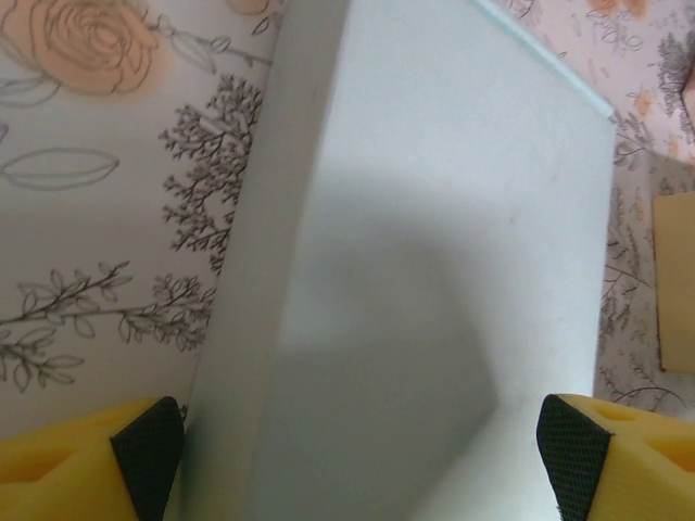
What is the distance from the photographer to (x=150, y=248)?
98 mm

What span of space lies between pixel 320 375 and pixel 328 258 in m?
0.022

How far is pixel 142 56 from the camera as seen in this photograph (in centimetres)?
9.9

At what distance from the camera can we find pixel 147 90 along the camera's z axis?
0.099 m

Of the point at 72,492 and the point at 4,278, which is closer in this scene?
the point at 72,492

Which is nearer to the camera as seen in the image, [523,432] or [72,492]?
[72,492]

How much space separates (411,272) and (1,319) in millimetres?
83

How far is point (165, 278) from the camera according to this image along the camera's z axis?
0.326ft

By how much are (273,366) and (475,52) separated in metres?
0.089

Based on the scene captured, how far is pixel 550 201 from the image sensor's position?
118 mm

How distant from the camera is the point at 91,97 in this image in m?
0.093

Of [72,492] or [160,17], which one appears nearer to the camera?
[72,492]

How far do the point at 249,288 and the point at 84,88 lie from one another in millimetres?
57

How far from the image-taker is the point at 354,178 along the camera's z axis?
0.085m

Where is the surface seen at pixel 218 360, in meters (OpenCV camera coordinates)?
(-0.029, 0.022, 0.093)

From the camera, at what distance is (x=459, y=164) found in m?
0.100

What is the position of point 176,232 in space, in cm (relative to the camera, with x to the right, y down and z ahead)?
(-4.2, -0.7, 10.1)

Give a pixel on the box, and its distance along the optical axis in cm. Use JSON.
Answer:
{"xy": [434, 217], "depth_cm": 9.5}
